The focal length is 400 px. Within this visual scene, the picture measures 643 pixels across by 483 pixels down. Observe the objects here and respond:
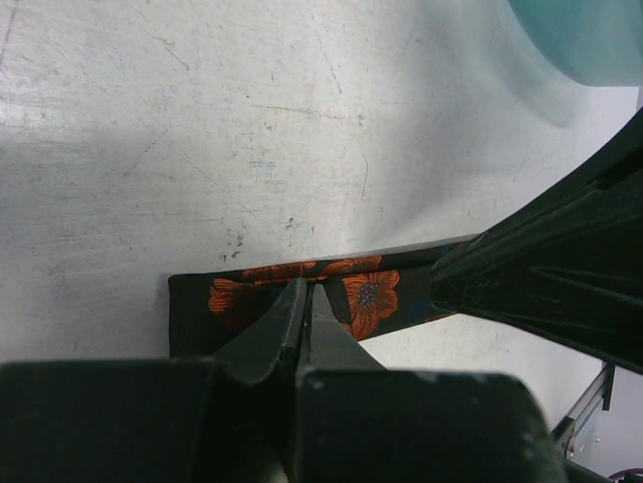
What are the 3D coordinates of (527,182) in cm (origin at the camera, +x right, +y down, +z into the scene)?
(16.5, -5.0, 31.1)

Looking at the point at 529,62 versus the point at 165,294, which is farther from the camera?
the point at 529,62

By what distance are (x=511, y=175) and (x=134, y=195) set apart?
26.4 centimetres

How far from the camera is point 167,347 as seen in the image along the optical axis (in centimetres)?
12.7

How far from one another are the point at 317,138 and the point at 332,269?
0.055 metres

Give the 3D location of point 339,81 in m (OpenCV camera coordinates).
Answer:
(0.008, -0.068, 0.162)

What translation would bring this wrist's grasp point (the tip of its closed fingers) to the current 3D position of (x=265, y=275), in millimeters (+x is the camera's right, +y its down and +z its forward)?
(-15, -6, -1)

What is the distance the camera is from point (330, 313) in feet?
0.361

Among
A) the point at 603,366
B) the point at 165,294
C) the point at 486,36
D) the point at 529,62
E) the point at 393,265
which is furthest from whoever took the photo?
the point at 603,366

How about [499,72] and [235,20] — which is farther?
[499,72]

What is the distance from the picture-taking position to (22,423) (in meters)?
0.030

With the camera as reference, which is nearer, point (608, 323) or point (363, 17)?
point (608, 323)

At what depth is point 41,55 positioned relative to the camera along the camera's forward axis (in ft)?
0.312

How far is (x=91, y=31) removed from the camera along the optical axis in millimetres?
101

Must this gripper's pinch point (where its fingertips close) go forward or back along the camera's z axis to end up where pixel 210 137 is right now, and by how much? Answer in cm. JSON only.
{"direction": "back", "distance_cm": 2.2}

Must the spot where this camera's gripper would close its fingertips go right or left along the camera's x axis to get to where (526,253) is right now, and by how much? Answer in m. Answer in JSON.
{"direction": "right", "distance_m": 0.072}

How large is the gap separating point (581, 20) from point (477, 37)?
60 mm

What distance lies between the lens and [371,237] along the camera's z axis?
0.189 metres

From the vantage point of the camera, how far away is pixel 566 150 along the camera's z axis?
14.29 inches

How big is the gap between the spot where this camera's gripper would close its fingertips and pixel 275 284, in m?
0.012

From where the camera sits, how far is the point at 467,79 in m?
0.229

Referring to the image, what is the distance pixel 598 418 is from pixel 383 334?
0.666 meters

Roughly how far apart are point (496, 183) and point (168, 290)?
234mm

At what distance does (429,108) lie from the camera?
0.207m

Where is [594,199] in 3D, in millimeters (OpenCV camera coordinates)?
(83, -14, 118)

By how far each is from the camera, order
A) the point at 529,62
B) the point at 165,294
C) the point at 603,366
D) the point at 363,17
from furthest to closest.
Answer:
the point at 603,366, the point at 529,62, the point at 363,17, the point at 165,294
